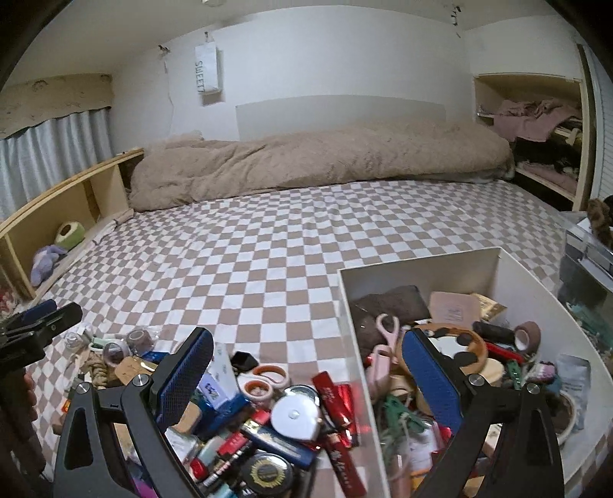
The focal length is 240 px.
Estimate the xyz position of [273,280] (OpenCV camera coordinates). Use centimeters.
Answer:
(-6.8, 3.1, 45.1)

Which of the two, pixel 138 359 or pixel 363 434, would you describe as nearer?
pixel 363 434

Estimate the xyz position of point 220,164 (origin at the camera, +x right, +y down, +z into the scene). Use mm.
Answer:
(-386, -433, 922)

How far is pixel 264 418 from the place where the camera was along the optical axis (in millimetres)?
214

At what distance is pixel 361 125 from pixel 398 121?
21.1cm

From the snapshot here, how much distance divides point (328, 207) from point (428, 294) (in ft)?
1.596

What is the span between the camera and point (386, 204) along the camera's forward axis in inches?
27.69

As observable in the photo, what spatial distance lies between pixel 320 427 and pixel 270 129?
1219 millimetres

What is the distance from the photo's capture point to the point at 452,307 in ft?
0.860

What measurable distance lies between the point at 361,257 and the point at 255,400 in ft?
1.150

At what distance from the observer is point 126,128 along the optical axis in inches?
36.95

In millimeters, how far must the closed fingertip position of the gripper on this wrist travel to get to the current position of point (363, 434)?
121

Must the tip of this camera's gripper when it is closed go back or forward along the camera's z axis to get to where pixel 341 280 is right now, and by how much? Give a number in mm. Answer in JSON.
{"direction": "forward", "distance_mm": 126}

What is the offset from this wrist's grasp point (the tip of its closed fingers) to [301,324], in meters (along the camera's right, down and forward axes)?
(-0.012, 0.056, 0.226)

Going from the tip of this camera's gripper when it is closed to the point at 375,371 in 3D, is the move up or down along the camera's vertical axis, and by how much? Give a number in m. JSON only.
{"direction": "down", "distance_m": 0.056}

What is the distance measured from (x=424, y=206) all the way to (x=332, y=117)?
2.291 feet

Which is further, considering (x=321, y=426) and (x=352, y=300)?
(x=352, y=300)

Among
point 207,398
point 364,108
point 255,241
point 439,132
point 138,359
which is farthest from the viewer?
point 364,108

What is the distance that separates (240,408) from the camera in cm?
22.0

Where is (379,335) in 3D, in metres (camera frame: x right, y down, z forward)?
(0.077, 0.079, 0.246)

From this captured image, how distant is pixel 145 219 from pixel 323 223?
0.766m

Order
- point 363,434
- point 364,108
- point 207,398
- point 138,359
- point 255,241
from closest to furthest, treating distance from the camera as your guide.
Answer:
point 363,434, point 207,398, point 138,359, point 255,241, point 364,108

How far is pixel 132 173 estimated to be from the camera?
35.49 inches

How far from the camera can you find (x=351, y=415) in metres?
0.212

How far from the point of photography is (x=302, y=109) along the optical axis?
0.996 metres

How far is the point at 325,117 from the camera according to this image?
101.9cm

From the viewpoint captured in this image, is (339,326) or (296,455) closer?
(296,455)
